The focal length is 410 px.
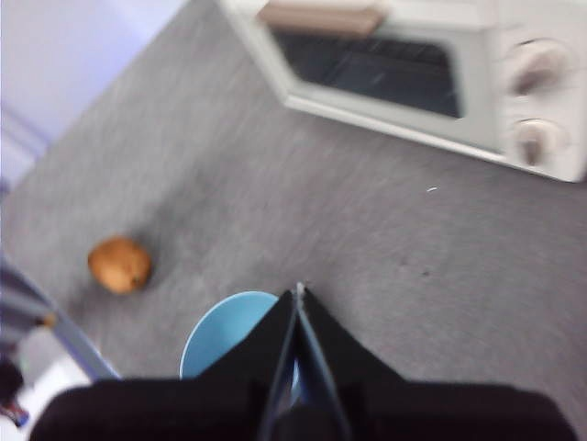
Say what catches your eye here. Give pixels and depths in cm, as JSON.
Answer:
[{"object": "oven", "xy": [431, 74], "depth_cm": 35.8}, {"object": "orange-brown potato", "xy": [120, 263], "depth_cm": 49.0}, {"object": "blue bowl", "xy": [225, 332], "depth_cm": 40.5}]

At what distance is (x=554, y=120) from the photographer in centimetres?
30.8

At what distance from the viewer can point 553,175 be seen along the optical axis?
14.17 inches

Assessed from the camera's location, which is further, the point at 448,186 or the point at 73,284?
the point at 73,284

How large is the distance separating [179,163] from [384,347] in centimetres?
41.5

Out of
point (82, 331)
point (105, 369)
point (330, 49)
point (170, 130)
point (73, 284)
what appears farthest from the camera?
point (170, 130)

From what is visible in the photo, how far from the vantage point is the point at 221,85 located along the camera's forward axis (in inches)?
27.14

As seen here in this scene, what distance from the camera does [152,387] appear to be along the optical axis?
0.056 meters

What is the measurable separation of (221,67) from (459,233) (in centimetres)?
51.3

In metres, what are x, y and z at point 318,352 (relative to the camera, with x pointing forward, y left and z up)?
(0.090, -0.004, -0.029)

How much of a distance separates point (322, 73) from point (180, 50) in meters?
0.458

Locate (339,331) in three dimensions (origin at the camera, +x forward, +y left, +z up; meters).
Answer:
(0.101, -0.010, -0.027)

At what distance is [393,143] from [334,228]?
0.413 ft

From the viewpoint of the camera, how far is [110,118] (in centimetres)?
77.8

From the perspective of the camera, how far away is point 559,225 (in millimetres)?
366

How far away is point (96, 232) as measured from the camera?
24.30 inches

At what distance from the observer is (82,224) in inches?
25.24

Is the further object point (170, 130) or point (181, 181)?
point (170, 130)
